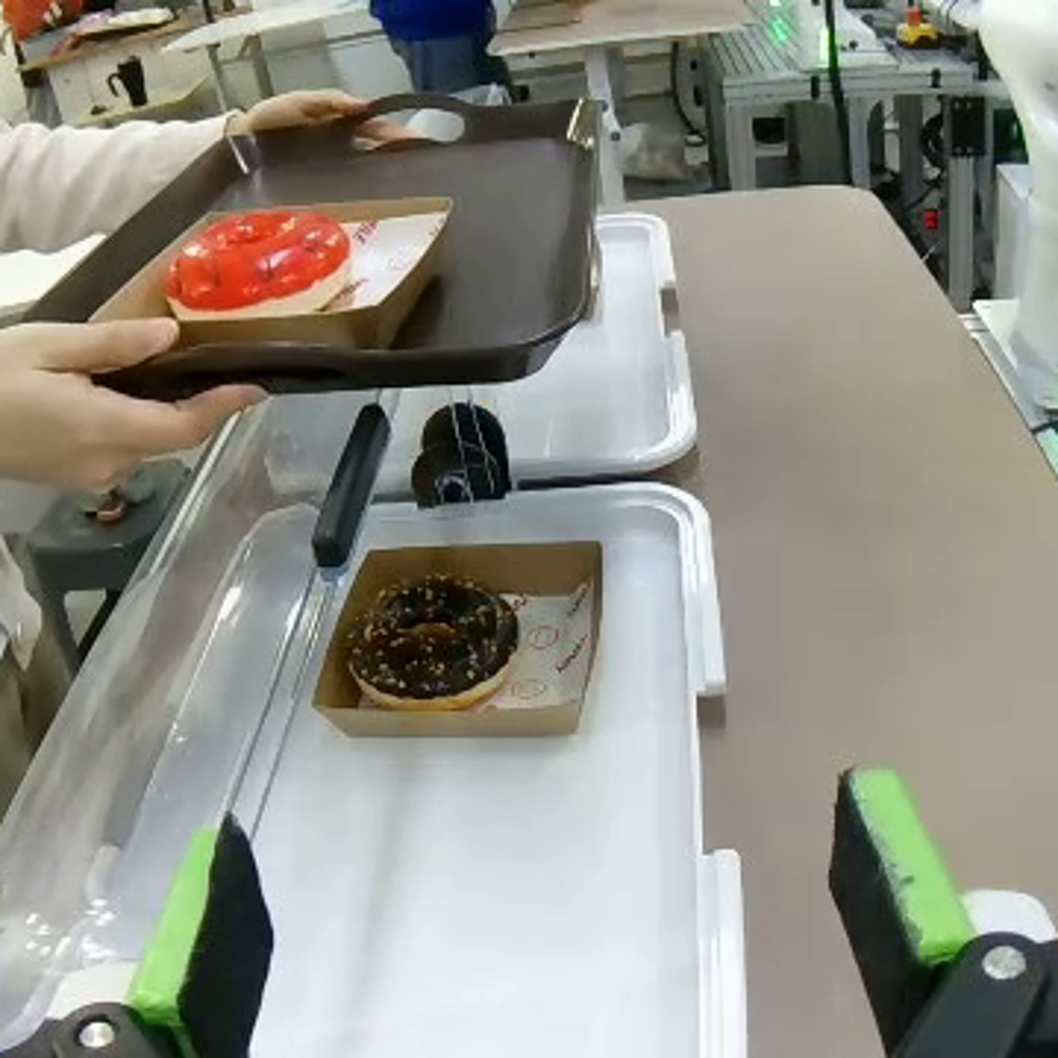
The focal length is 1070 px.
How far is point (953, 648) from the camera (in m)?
0.527
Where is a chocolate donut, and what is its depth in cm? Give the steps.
Pixel: (427, 636)
Edges: (354, 637), (518, 637)
Span in pixels = 518 − 354 = 164 px
Physical span ≈ 8.8 cm
Depth = focal length × physical span / span in pixels = 1070 × 8.8 / 164 = 57.4 cm
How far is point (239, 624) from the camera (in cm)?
63.5
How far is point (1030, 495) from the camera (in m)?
0.615
